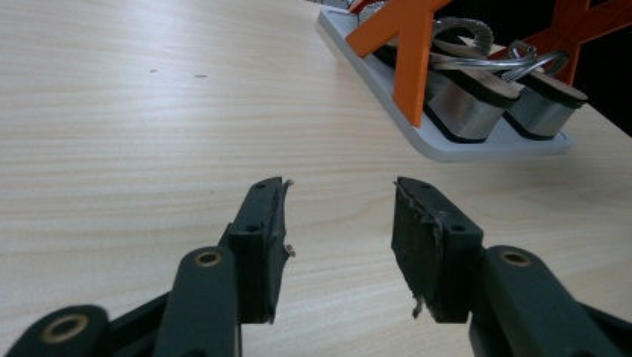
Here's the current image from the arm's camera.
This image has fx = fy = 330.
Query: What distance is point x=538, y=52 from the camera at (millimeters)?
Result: ~401 millimeters
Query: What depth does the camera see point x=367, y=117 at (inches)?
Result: ~11.4 inches
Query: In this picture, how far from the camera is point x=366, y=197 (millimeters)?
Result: ~221 millimeters
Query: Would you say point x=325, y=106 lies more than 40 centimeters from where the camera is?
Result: nope
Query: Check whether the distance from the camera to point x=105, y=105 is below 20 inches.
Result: yep
